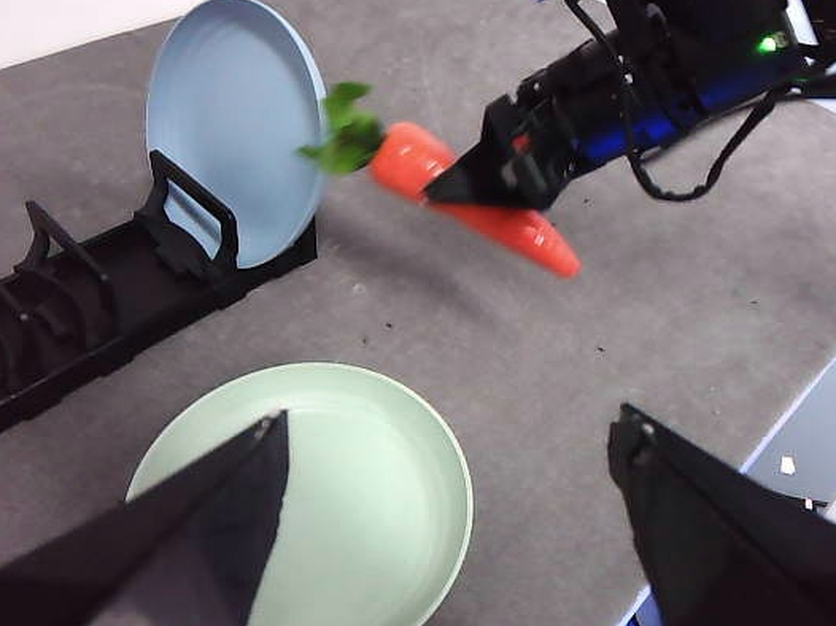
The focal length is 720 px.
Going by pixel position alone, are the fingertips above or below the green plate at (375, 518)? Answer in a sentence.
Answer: The fingertips appear above the green plate at (375, 518) in the 2D image.
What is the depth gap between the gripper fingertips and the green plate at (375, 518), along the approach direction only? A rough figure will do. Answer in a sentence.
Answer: For the fingertips to be even with the green plate at (375, 518), the arm must advance 25 cm.
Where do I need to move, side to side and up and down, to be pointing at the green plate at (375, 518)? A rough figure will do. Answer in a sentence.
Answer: The in-plane displacement between the gripper axis and the green plate at (375, 518) amounts to 5 cm left and 22 cm down.
